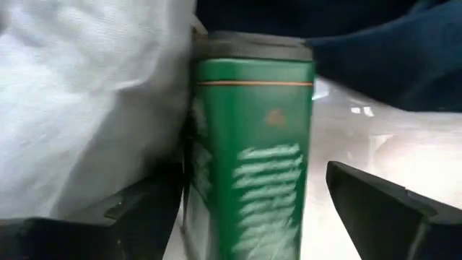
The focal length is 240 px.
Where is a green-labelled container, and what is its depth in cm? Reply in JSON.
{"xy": [254, 73], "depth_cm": 6.5}
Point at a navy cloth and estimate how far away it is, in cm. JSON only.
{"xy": [385, 42], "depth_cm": 8.7}
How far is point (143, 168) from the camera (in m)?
0.088
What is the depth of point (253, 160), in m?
0.071
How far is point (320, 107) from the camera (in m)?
0.116
